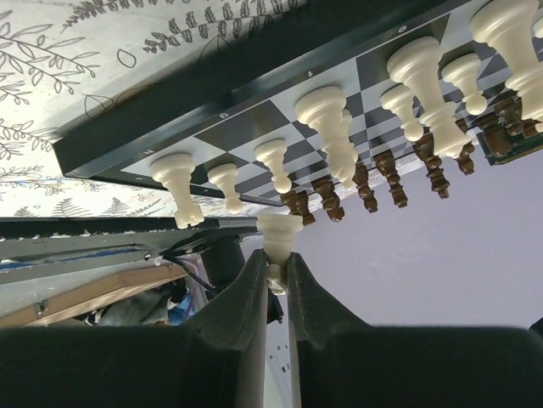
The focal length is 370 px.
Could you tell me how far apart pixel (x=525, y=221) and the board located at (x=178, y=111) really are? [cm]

approx 77.6 cm

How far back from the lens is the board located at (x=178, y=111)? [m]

Looks like 0.122 m.

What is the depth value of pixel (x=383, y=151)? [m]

0.302 m or so.

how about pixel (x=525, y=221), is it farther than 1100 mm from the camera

nope

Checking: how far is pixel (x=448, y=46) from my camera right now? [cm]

It's roughly 13.5 cm from the lens.

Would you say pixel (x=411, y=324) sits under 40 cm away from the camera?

nope

